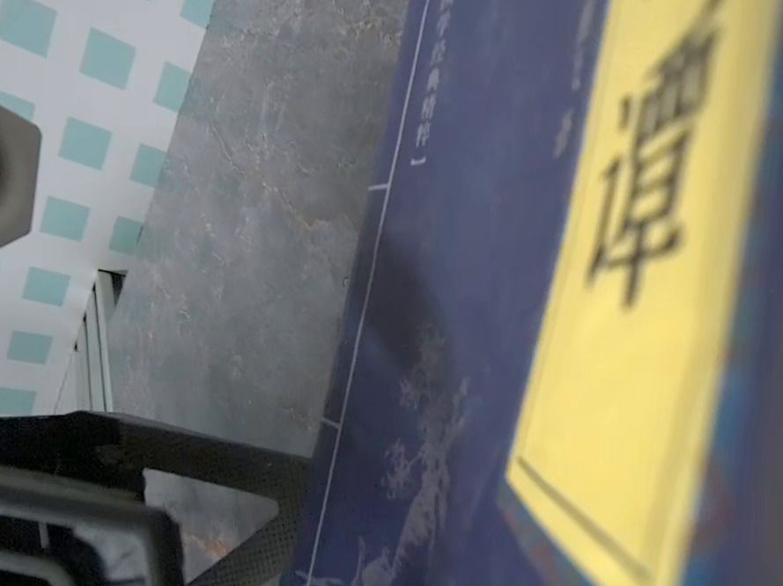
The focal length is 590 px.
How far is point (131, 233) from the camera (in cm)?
48.8
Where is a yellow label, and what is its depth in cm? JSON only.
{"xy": [627, 366], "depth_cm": 5.5}
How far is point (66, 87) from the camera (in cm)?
41.2
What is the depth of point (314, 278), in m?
0.19
